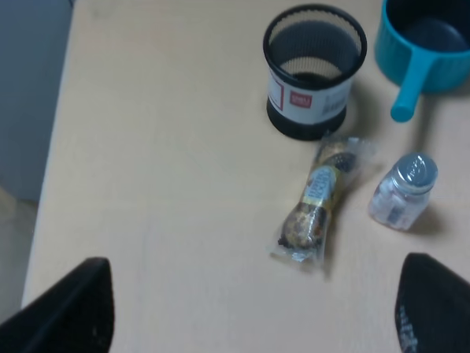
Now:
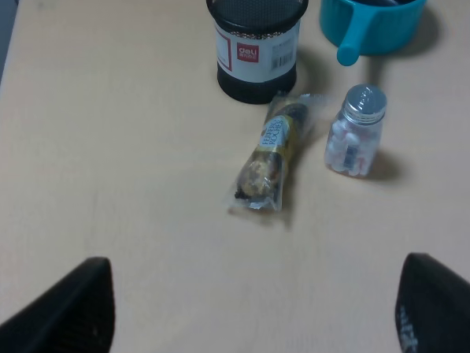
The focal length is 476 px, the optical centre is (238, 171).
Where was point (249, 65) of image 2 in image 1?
[300, 109]
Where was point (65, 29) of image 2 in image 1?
[119, 43]
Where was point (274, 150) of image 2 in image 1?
[320, 204]
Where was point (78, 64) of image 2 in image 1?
[131, 83]
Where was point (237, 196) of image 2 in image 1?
[280, 243]
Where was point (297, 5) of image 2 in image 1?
[354, 57]
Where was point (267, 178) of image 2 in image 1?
[311, 232]
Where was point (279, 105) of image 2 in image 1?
[328, 152]
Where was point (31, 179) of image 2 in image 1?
[86, 205]
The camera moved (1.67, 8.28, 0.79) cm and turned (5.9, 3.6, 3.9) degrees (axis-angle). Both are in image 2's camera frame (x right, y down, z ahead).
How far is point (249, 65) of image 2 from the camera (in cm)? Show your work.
Same point in image 1: (300, 109)
Lens distortion: small
With the camera's turn undone = (300, 109) rotated by (-5.9, -3.6, -3.9) degrees = (267, 156)
Disparity in y = 156 - 65 = 91 px
Pixels from centre = 156 - 171 = -15 px
Depth = (focal length * move down - pixels from centre * move ahead) / disparity = (476 * 8.28 - (-15) * 0.79) / 91 = (3941.28 - (-11.85)) / 91 = 3953.13 / 91 = 43.4 cm
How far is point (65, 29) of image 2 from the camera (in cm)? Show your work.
Same point in image 1: (119, 43)
Lens distortion: small
With the camera's turn undone = (119, 43) rotated by (-5.9, -3.6, -3.9) degrees = (83, 102)
Disparity in y = 102 - 29 = 73 px
Pixels from centre = 102 - 171 = -69 px
Depth = (focal length * move down - pixels from centre * move ahead) / disparity = (476 * 8.28 - (-69) * 0.79) / 73 = (3941.28 - (-54.51)) / 73 = 3995.79 / 73 = 54.7 cm
